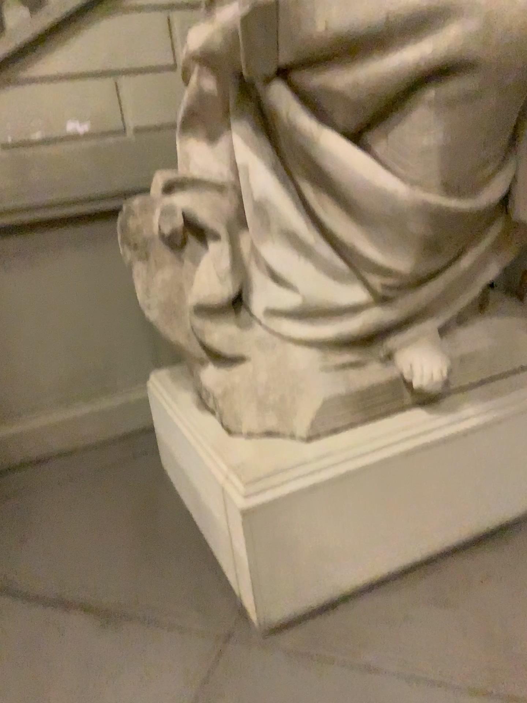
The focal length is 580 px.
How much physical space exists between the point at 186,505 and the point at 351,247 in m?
1.27

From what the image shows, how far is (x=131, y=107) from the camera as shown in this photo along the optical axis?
125 inches

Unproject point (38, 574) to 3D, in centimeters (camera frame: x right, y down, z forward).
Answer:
(-84, 87, 220)

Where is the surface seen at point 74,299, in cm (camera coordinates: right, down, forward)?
(-96, -23, 297)

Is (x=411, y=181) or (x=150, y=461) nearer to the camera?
(x=411, y=181)

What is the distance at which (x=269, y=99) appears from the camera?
5.61 ft

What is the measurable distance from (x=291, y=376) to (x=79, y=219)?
66.4 inches

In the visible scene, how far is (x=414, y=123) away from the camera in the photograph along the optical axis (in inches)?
57.9

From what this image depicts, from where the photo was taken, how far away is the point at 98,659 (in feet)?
5.89

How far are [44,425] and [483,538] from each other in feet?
7.03

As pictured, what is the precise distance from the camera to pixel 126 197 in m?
3.09

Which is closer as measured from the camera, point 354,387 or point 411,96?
point 411,96

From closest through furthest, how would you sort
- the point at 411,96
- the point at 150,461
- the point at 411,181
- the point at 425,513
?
the point at 411,96
the point at 411,181
the point at 425,513
the point at 150,461

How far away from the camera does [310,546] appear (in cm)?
177

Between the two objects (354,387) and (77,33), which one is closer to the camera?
(354,387)

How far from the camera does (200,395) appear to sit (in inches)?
82.2

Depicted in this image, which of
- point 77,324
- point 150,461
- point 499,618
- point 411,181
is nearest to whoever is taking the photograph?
point 411,181

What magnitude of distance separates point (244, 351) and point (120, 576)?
946mm

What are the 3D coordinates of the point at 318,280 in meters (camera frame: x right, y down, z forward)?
(0.18, -0.20, 1.87)

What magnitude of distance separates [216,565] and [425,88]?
5.50 feet

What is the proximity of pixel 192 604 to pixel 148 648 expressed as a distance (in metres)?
0.20

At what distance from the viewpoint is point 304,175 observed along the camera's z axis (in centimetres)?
172

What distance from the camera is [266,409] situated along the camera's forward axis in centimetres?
190
